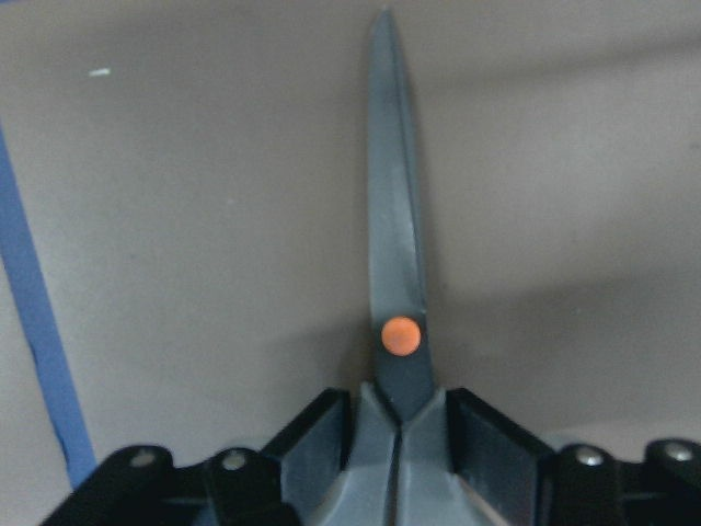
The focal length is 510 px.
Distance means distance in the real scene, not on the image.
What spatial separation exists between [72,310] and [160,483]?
0.071 meters

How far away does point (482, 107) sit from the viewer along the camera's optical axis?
13.0 cm

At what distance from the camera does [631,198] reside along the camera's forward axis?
0.135m

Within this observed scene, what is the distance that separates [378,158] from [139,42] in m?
0.066

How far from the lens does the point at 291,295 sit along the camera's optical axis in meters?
0.141

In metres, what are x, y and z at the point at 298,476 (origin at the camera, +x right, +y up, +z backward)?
(-0.013, -0.045, -0.108)

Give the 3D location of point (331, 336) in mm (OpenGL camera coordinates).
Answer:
(-8, -21, -144)

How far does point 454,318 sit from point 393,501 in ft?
0.164

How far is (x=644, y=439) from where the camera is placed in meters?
0.150

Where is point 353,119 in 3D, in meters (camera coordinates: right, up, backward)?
(-0.002, 0.036, -0.130)

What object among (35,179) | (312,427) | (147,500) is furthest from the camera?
(35,179)

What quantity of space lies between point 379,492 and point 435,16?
119mm

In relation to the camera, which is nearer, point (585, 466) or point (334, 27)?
point (585, 466)

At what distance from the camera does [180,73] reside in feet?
0.423

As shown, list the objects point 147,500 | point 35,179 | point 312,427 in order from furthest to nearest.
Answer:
point 35,179 > point 312,427 > point 147,500

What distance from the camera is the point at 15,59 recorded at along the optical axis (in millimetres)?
129

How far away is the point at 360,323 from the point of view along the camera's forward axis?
14.3cm

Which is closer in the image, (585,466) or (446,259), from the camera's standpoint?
(585,466)

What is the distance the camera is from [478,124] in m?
0.131

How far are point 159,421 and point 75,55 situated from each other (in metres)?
0.102

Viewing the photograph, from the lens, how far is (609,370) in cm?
14.5

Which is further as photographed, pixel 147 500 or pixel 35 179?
pixel 35 179

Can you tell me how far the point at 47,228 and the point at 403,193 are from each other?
0.096 meters
